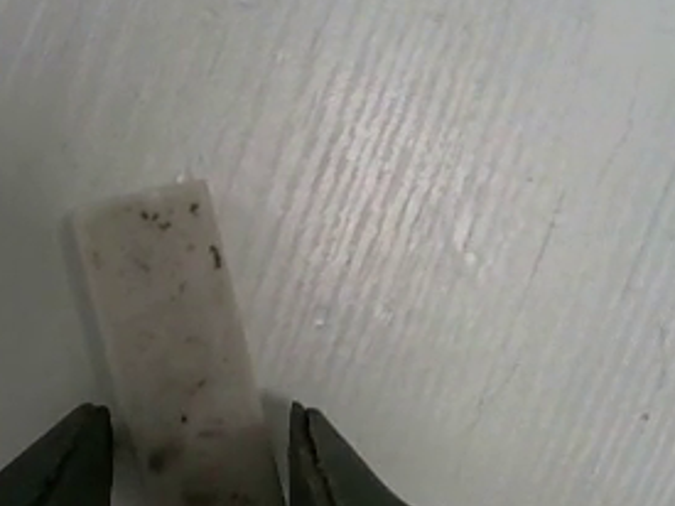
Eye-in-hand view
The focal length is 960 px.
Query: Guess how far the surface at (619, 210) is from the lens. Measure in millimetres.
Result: 164 millimetres
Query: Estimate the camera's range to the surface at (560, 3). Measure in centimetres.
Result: 16.1 centimetres
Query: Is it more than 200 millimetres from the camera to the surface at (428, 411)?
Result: No
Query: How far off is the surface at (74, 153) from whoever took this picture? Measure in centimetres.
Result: 14.6 centimetres
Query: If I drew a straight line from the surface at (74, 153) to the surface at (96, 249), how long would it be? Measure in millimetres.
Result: 17 millimetres
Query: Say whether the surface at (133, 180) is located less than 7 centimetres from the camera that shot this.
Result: No
